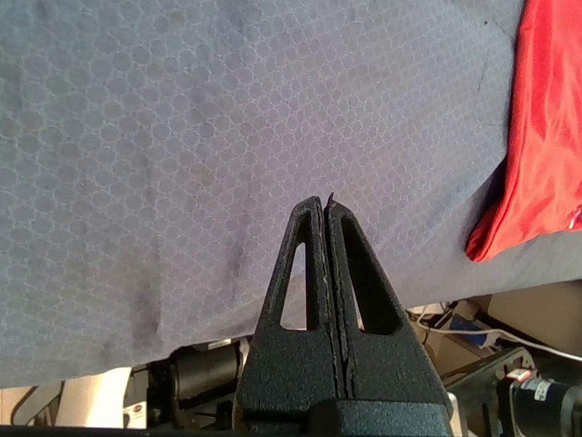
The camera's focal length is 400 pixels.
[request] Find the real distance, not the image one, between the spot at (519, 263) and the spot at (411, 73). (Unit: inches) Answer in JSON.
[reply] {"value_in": 12.0}
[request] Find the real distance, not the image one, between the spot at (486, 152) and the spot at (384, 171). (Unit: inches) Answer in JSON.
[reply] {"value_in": 4.5}
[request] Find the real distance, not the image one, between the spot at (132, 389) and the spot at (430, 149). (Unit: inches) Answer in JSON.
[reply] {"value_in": 21.2}
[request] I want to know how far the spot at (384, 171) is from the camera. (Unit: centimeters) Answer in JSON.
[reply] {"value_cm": 24.6}
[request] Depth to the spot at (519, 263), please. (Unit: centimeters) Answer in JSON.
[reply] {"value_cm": 43.8}
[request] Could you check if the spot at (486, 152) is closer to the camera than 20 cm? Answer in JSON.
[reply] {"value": false}
